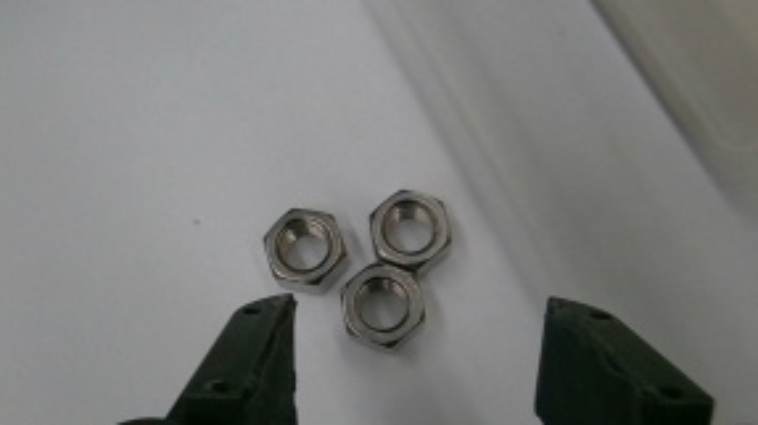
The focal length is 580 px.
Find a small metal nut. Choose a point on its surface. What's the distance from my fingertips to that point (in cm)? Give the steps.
Where the fingertips would meet: at (406, 328), depth ~ 11.2 cm
Small metal nut: at (302, 223), depth ~ 16.5 cm
Ahead = object depth - fingertip depth = 16.5 - 11.2 = 5.3 cm
Right of the fingertips ~ -2.6 cm
Down from the fingertips ~ -2.7 cm
Distance = sqrt(ahead**2 + right**2 + down**2) = sqrt(5.3**2 + (-2.6)**2 + (-2.7)**2) = 6.5 cm
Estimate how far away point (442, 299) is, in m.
0.164
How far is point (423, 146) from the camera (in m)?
0.174
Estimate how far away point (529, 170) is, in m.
0.170
